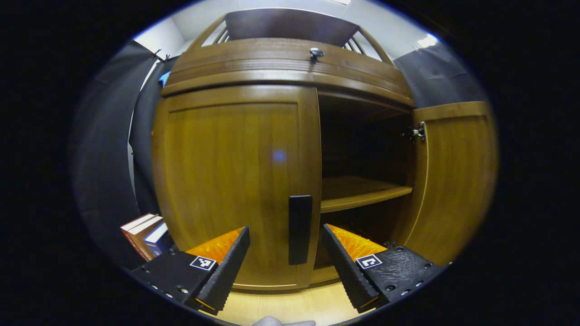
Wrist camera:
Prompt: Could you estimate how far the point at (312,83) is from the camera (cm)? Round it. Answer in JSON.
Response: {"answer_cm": 18}

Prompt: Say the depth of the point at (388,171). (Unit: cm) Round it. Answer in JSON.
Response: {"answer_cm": 34}

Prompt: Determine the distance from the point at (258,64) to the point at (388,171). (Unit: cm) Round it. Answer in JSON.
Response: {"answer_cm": 42}

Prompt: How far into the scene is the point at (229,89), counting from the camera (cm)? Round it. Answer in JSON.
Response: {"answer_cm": 17}

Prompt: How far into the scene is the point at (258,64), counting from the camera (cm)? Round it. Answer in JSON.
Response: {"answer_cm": 17}

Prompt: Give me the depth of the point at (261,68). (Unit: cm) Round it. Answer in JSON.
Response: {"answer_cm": 17}

